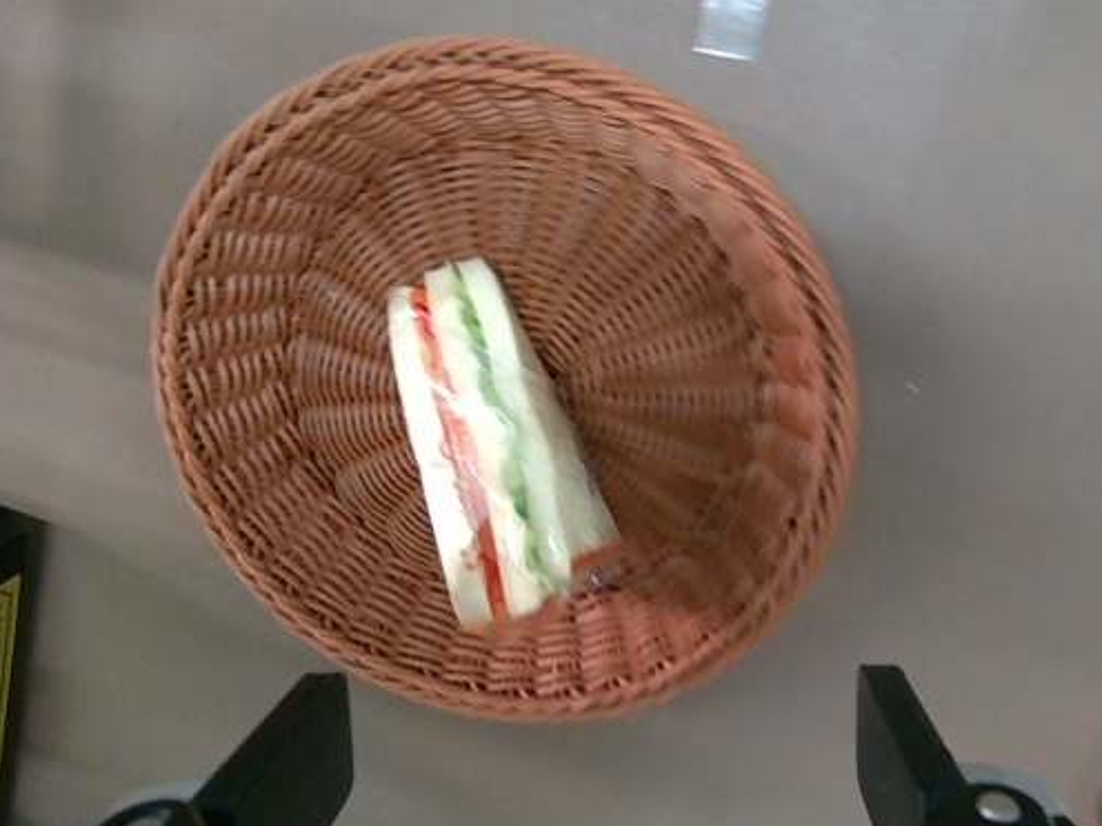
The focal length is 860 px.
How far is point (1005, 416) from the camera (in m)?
0.389
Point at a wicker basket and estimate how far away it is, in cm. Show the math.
Pixel: (667, 285)
Edge pixels: (181, 218), (827, 540)
Size in the image = sqrt((827 - 181)**2 + (540 - 218)**2) = 722 px
Real size ~ 29.1 cm
Distance from the camera = focal length * real size / size in the image = 860 * 29.1 / 722 = 34.7 cm
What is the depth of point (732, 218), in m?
0.332
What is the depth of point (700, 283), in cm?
37.3
